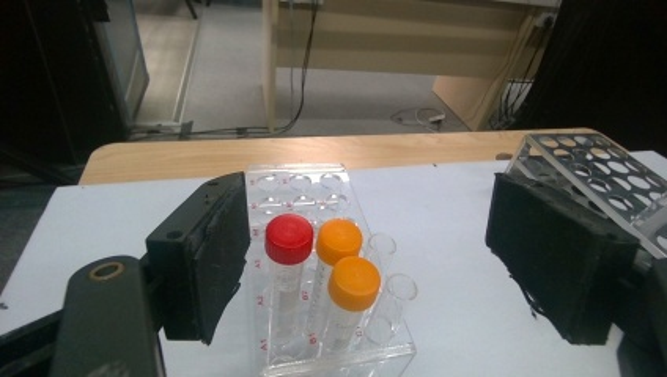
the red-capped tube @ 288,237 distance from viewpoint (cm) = 14.6
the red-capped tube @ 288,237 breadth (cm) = 2.0
